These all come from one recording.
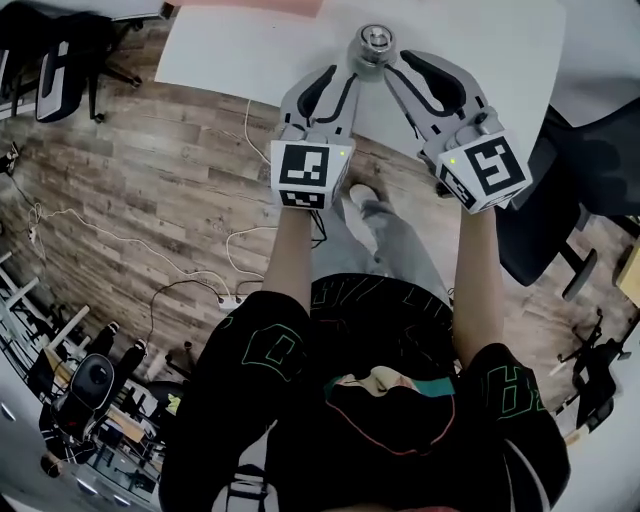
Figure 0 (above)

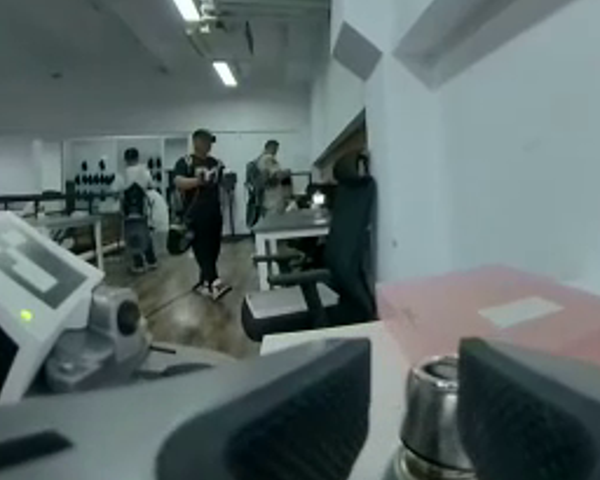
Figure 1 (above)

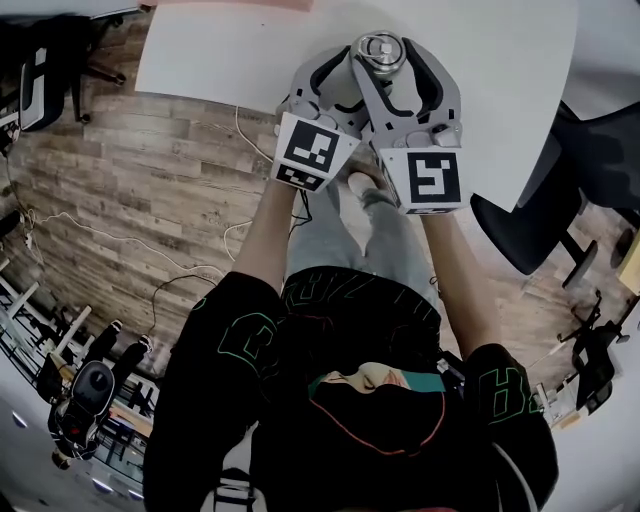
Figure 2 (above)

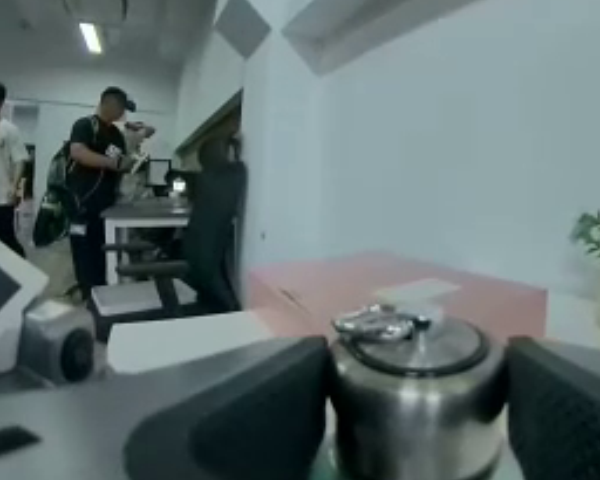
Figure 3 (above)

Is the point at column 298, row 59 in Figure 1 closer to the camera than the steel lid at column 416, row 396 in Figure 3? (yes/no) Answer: no
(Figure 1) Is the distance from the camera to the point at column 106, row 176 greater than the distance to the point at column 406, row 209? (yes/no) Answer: yes
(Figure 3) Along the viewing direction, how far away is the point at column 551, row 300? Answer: roughly 0.44 m
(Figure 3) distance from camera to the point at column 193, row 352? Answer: roughly 0.40 m
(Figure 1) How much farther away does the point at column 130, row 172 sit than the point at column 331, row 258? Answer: roughly 2.65 m
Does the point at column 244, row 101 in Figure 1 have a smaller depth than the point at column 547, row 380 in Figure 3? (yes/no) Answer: no
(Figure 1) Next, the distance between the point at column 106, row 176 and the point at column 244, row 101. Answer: roughly 2.24 m
